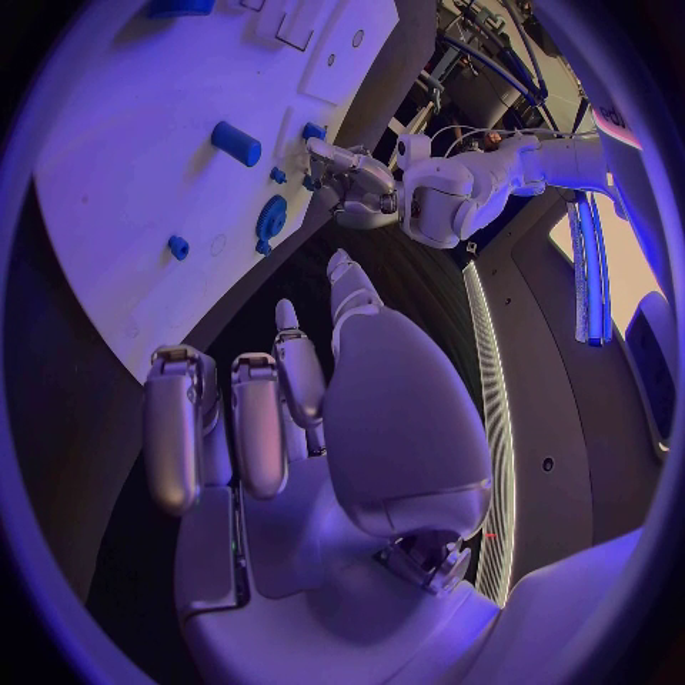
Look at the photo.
**Question:** How much more distant than the spot at (404, 288) is the spot at (478, 351)?
**Answer:** 0.50 metres

**Question:** distance camera the spot at (199, 231)
**Answer:** 0.14 metres

**Question:** Which of these is closer to the viewer: the spot at (350, 236) or the spot at (455, 284)?
**Answer:** The spot at (350, 236)

**Question:** Let me know the depth of the spot at (504, 393).
**Answer:** 1.26 metres

**Question:** Range to the spot at (267, 136)?
**Answer:** 0.14 metres

